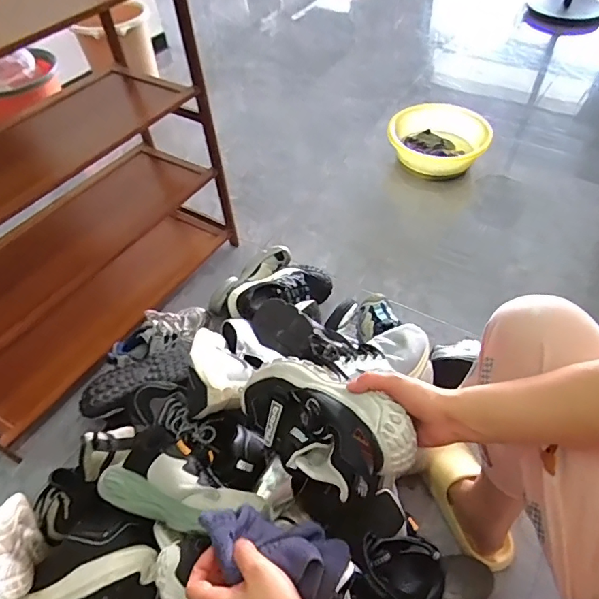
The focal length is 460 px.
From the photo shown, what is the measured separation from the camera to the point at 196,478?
1.838 feet

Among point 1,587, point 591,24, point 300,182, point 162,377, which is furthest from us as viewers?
point 591,24

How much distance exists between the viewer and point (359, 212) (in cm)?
127.8

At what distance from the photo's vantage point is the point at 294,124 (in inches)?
59.39

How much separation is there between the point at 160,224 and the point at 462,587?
0.961m

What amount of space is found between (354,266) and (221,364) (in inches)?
21.95

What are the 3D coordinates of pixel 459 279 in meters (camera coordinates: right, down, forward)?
(0.383, -0.048, 1.089)

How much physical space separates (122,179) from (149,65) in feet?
2.281

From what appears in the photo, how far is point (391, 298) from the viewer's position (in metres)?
1.072

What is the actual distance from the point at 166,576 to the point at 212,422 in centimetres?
21.6

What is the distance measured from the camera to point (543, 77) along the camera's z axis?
2328 millimetres

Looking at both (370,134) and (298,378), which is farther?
(370,134)

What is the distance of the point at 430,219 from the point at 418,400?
0.910 m

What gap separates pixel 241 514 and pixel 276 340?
41.2 cm

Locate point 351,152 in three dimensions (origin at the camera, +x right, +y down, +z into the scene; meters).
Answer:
(0.156, -0.434, 1.387)

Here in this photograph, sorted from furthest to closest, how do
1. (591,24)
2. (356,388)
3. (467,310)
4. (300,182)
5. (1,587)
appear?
(591,24) > (300,182) > (467,310) > (1,587) > (356,388)

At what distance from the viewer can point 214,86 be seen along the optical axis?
1.960 m

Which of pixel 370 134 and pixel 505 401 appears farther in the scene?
pixel 370 134

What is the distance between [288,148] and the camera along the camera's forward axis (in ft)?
4.761

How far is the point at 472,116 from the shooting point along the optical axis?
1326mm

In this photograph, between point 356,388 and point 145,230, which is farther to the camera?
point 145,230

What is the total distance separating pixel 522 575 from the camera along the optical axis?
2.251 feet

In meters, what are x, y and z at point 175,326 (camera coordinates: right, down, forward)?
(-0.248, 0.055, 0.950)
